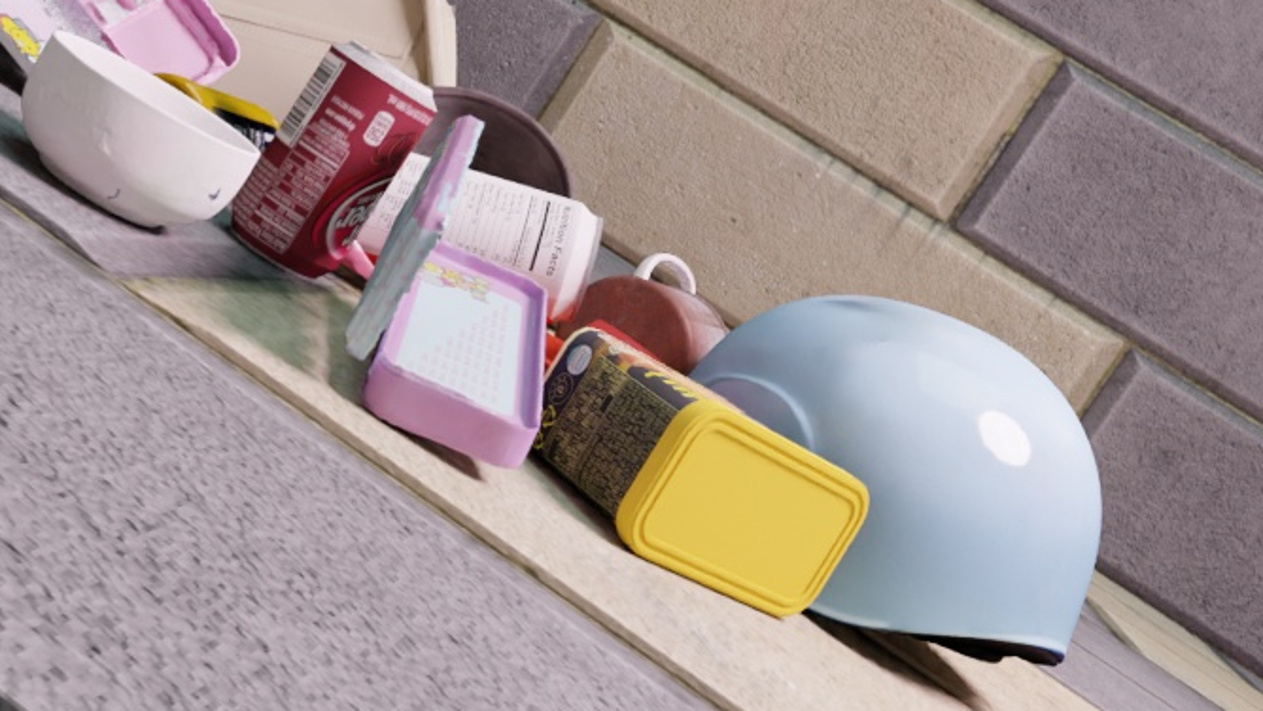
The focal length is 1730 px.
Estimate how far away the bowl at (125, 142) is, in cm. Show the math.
Edge pixels: (27, 67), (231, 200)
Actual size: about 10.7 cm
Apparent size = sqrt((231 - 27)^2 + (200 - 67)^2) = 244 px
Depth = focal length * actual size / apparent size = 1730 * 10.7 / 244 = 75.9 cm
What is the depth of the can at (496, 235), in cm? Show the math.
Edge pixels: (382, 196), (593, 269)
Actual size: about 12.3 cm
Apparent size = sqrt((593 - 382)^2 + (269 - 196)^2) = 223 px
Depth = focal length * actual size / apparent size = 1730 * 12.3 / 223 = 95.4 cm
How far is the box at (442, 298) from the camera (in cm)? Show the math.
Edge pixels: (467, 115), (469, 459)
Actual size: about 15.3 cm
Apparent size = sqrt((469 - 467)^2 + (459 - 115)^2) = 344 px
Depth = focal length * actual size / apparent size = 1730 * 15.3 / 344 = 76.9 cm
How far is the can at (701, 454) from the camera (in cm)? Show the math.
Edge pixels: (543, 380), (839, 561)
Actual size: about 16.0 cm
Apparent size = sqrt((839 - 543)^2 + (561 - 380)^2) = 347 px
Depth = focal length * actual size / apparent size = 1730 * 16.0 / 347 = 79.8 cm
